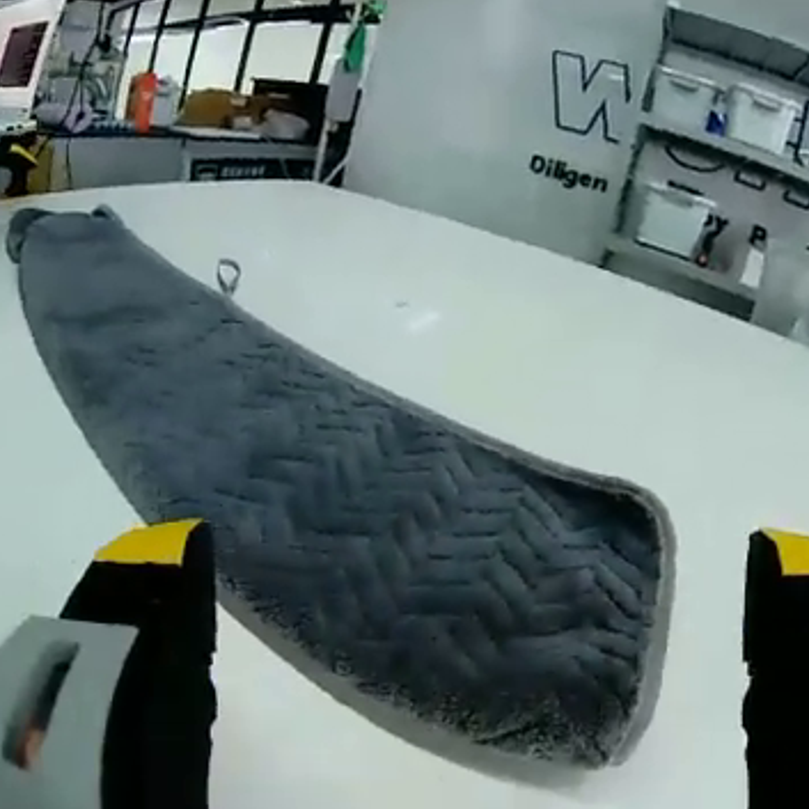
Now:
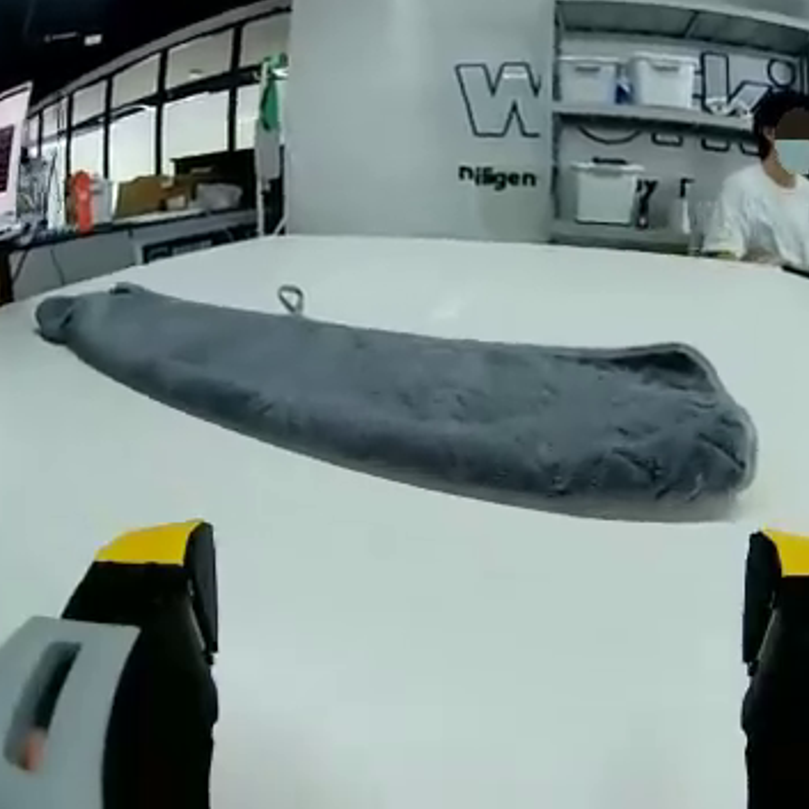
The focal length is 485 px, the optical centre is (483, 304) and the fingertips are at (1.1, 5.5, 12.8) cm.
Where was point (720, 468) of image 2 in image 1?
[592, 724]
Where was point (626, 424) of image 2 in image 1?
[500, 604]
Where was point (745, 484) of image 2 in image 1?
[613, 761]
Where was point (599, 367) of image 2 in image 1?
[525, 483]
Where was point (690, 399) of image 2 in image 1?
[615, 589]
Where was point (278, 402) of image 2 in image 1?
[130, 412]
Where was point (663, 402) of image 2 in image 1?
[573, 580]
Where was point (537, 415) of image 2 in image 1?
[396, 544]
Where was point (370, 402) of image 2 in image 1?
[212, 450]
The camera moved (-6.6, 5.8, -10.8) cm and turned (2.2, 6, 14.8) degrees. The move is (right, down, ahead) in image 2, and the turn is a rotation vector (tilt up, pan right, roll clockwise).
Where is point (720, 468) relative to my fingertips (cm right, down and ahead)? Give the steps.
Same point in image 1: (592, 724)
Lens distortion: too large to triangulate
Depth: about 21.9 cm
Right of the camera: about 12.3 cm
Down from the camera: about 8.5 cm
Offset = (right, down, depth) - fingertips = (12.3, 8.5, 21.9) - (1.1, 5.5, 12.8) = (11.2, 3.0, 9.1) cm
Is that point where the fingertips would close? no
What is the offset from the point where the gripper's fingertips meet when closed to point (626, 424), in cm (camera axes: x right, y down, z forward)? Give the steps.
Same point in image 1: (500, 604)
Lens distortion: too large to triangulate
Depth: about 27.7 cm
Right of the camera: about 8.6 cm
Down from the camera: about 7.2 cm
Offset = (right, down, depth) - fingertips = (8.6, 7.2, 27.7) - (1.1, 5.5, 12.8) = (7.5, 1.7, 14.9) cm
Is that point where the fingertips would close? no
